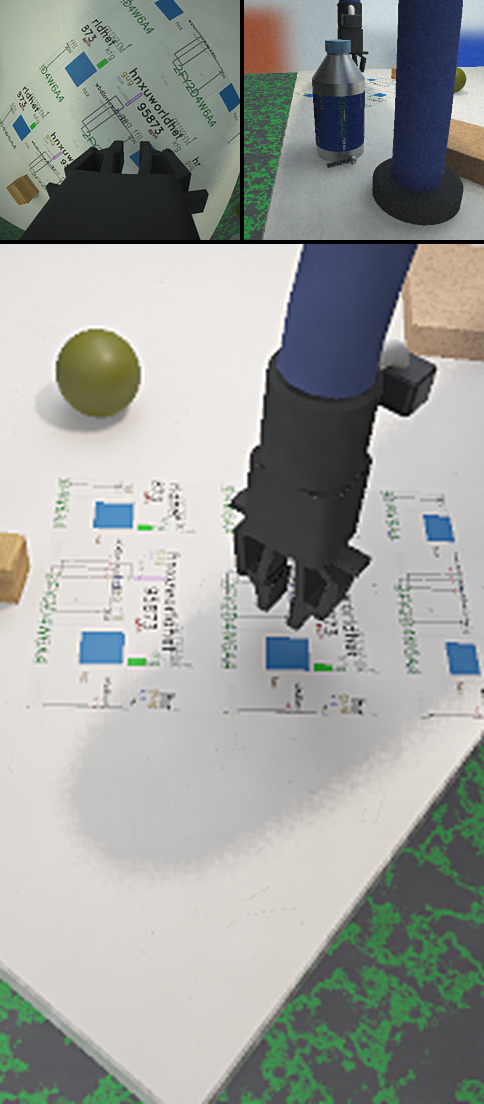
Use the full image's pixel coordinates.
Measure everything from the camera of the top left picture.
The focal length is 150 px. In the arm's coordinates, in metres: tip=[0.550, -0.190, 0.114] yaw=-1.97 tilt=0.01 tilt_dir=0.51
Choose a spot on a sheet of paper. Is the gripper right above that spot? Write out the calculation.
Sheet of paper: at (126, 92)
Where the gripper would land: (133, 144)
Error right in the image: about -0.007 m
Error up in the image: about 0.057 m
Image right, in the arm's axes = (cos(yaw), sin(yaw)) = (cos(-1.97), sin(-1.97)) = (-0.389, -0.921)
Image up, in the arm's axes = (-sin(yaw), cos(yaw)) = (0.921, -0.389)
Move = error right * image right + error up * image up = -0.007 * (-0.389, -0.921) + 0.057 * (0.921, -0.389) = (0.055, -0.016) m
New position = tip + move = (0.550, -0.190) + (0.055, -0.016) = (0.605, -0.206) m
Distance to move = sqrt(0.055^2 + (-0.016)^2) = 0.057 m
Lined up (within 0.02 m)? 0.057 >= 0.02, so no
